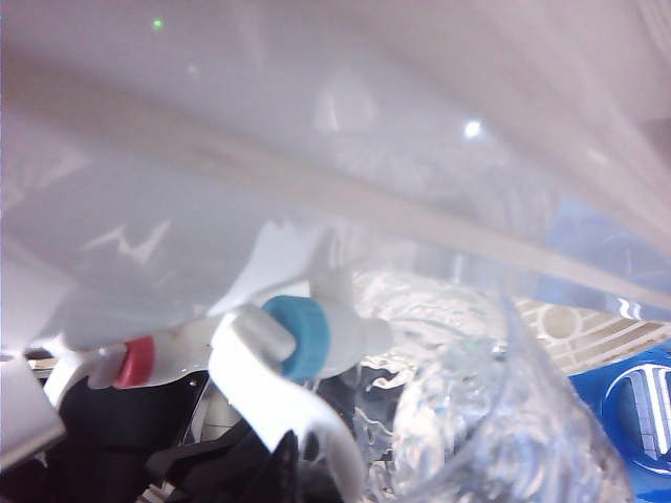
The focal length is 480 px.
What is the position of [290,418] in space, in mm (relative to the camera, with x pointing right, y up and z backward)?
(-10, -35, -98)

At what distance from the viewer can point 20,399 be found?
114 mm

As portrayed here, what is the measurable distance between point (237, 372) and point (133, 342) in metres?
0.109

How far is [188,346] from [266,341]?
11.1 centimetres

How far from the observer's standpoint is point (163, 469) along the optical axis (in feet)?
0.538

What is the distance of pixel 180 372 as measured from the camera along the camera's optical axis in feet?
0.706

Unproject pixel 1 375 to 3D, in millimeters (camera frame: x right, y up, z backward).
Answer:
(-82, -30, -115)

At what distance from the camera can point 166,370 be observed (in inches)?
8.20

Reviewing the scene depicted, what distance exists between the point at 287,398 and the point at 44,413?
0.063 m

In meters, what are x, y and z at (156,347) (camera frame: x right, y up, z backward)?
(-0.079, -0.042, -0.205)

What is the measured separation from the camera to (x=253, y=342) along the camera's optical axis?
11.8cm

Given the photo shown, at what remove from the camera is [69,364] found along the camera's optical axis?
0.187 metres

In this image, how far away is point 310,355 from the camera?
129 mm

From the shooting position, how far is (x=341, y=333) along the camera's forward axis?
139mm

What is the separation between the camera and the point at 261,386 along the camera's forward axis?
0.345 feet

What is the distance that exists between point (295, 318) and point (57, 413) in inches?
2.47
